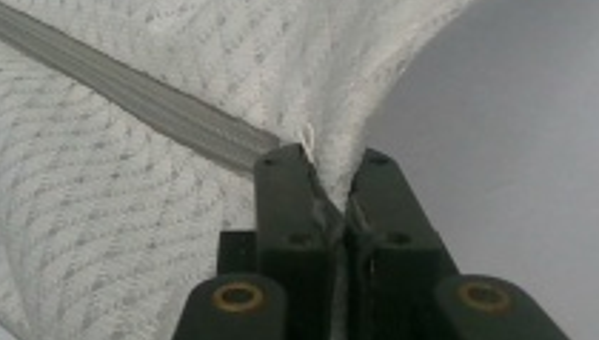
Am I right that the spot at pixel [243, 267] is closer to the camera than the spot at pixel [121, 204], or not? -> yes
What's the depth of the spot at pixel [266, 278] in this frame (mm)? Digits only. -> 75
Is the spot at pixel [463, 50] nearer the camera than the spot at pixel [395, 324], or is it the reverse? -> spot at pixel [395, 324]
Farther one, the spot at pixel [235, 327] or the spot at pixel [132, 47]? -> spot at pixel [132, 47]
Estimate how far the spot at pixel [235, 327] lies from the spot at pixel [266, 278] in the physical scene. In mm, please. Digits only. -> 10
